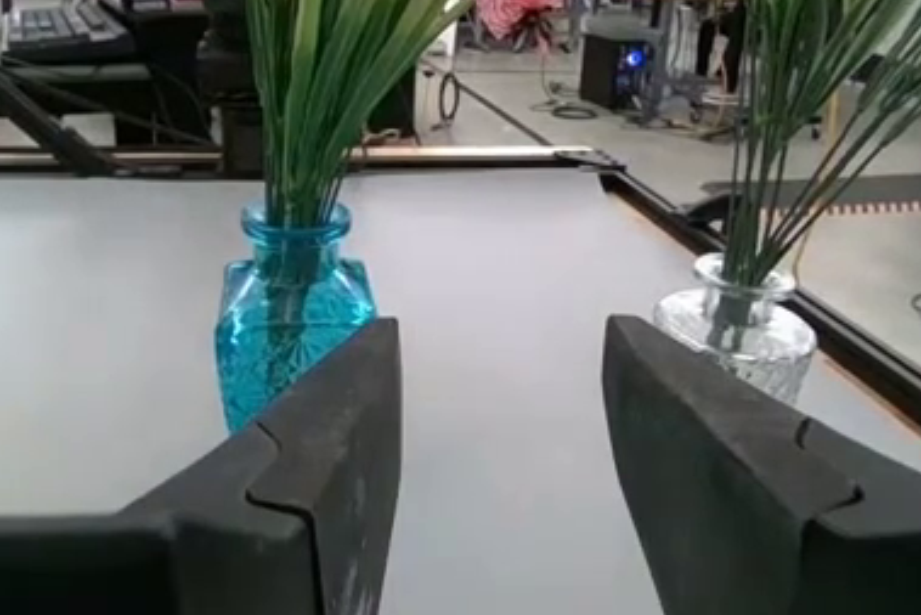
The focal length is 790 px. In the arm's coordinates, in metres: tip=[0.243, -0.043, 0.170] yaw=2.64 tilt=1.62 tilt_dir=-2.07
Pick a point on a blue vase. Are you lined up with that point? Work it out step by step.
Blue vase: pixel (297, 305)
Spot straight below the gripper: below the picture
Gap right in the picture ~ -0.061 m
Gap up in the picture ~ 0.198 m
Picture right, in the arm's axes = (cos(yaw), sin(yaw)) = (cos(2.64), sin(2.64)) = (-0.877, 0.481)
Picture up, in the arm's axes = (-sin(yaw), cos(yaw)) = (-0.481, -0.877)
Move = gap right * picture right + gap up * picture up = -0.061 * (-0.877, 0.481) + 0.198 * (-0.481, -0.877) = (-0.042, -0.203) m
Target = tip + move = (0.243, -0.043) + (-0.042, -0.203) = (0.201, -0.246) m
Length of the move = sqrt((-0.042)**2 + (-0.203)**2) = 0.207 m
Lined up (within 0.02 m)? 0.207 >= 0.02, so no
